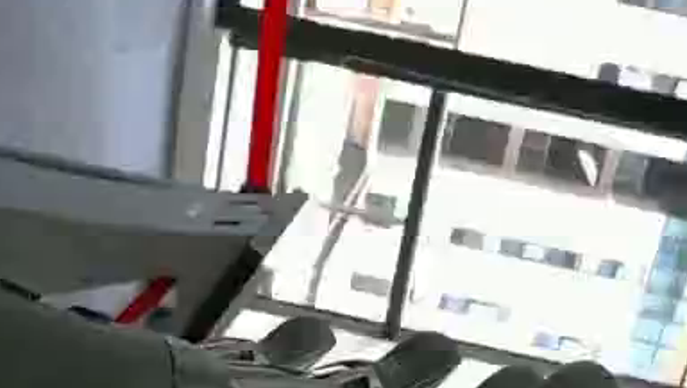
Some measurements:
Q1. I'd like the distance from the camera to the point at (682, 347).
A1. ~3.44 m

Q2. I'd like to know the distance between the point at (550, 24) and the point at (183, 253).
A2. ~2.39 m

Q3. checking depth order, the point at (172, 213) or the point at (235, 118) nearer the camera?
A3. the point at (172, 213)

Q4. please estimate depth for the point at (356, 315)
A4. ~3.92 m

Q5. how far away is the point at (183, 253) from the camera in this shot
A5. ~1.25 m

Q6. Range to the point at (550, 24)?
A6. ~3.19 m

Q7. What's the range from the camera to the point at (303, 90)?
A7. ~3.68 m

